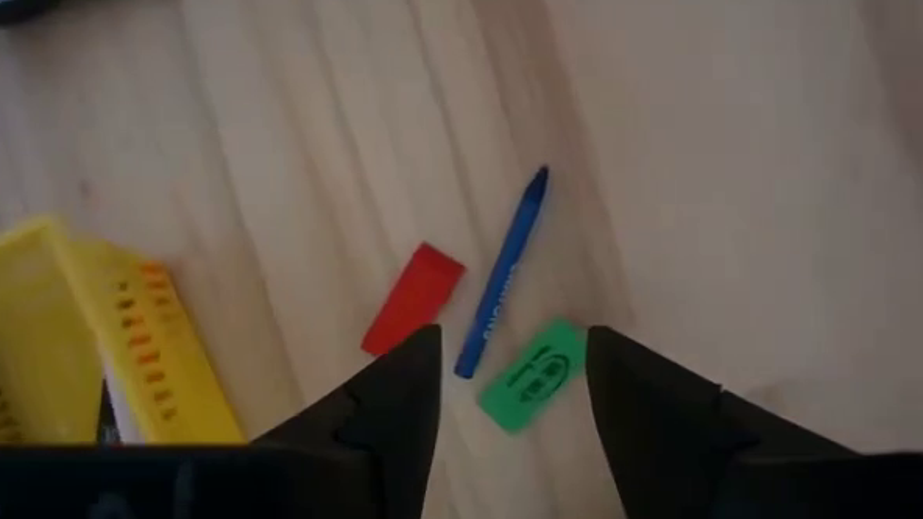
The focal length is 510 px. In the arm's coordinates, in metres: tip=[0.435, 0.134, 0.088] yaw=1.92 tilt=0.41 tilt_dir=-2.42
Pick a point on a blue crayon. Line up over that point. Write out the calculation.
Blue crayon: pixel (501, 273)
Going straight down, the gripper lands at: (541, 319)
Error right in the image ≈ -0.015 m
Error up in the image ≈ 0.019 m
Image right, in the arm's axes = (cos(yaw), sin(yaw)) = (cos(1.92), sin(1.92)) = (-0.342, 0.940)
Image up, in the arm's axes = (-sin(yaw), cos(yaw)) = (-0.940, -0.342)
Move = error right × image right + error up × image up = -0.015 × (-0.342, 0.940) + 0.019 × (-0.940, -0.342) = (-0.013, -0.021) m
Target = tip + move = (0.435, 0.134) + (-0.013, -0.021) = (0.422, 0.113) m
Distance to move = √((-0.013)² + (-0.021)²) = 0.025 m
Lined up before moving (within 0.02 m)? 0.025 ≥ 0.02, so no
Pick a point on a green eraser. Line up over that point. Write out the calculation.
Green eraser: pixel (532, 376)
Going straight down, the gripper lands at: (541, 319)
Error right in the image ≈ -0.003 m
Error up in the image ≈ -0.021 m
Image right, in the arm's axes = (cos(yaw), sin(yaw)) = (cos(1.92), sin(1.92)) = (-0.342, 0.940)
Image up, in the arm's axes = (-sin(yaw), cos(yaw)) = (-0.940, -0.342)
Move = error right × image right + error up × image up = -0.003 × (-0.342, 0.940) + (-0.021) × (-0.940, -0.342) = (0.021, 0.004) m
Target = tip + move = (0.435, 0.134) + (0.021, 0.004) = (0.456, 0.138) m
Distance to move = √(0.021² + 0.004²) = 0.021 m
Lined up before moving (within 0.02 m)? 0.021 ≥ 0.02, so no
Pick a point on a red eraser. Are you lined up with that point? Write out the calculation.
Red eraser: pixel (413, 298)
Going straight down, the gripper lands at: (541, 319)
Error right in the image ≈ -0.050 m
Error up in the image ≈ 0.010 m
Image right, in the arm's axes = (cos(yaw), sin(yaw)) = (cos(1.92), sin(1.92)) = (-0.342, 0.940)
Image up, in the arm's axes = (-sin(yaw), cos(yaw)) = (-0.940, -0.342)
Move = error right × image right + error up × image up = -0.050 × (-0.342, 0.940) + 0.010 × (-0.940, -0.342) = (0.008, -0.050) m
Target = tip + move = (0.435, 0.134) + (0.008, -0.050) = (0.443, 0.084) m
Distance to move = √(0.008² + (-0.050)²) = 0.051 m
Lined up (within 0.02 m)? 0.051 ≥ 0.02, so no
